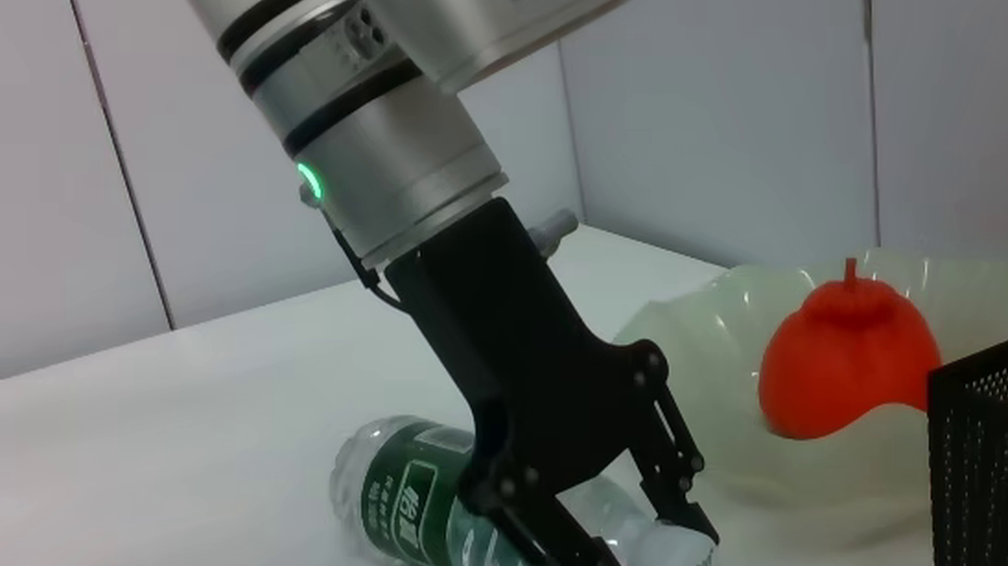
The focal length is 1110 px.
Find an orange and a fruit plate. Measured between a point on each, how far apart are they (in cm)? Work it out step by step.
Orange: at (846, 356), depth ≈ 51.5 cm
Fruit plate: at (996, 303), depth ≈ 55.7 cm
Gap across the image ≈ 8.7 cm
Depth gap = 55.7 − 51.5 = 4.2 cm
Distance = √(gap across the image² + depth gap²) = √(8.7² + 4.2²) = 9.7 cm
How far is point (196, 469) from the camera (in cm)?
61.3
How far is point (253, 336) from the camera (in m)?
0.817
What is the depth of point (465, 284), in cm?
33.7
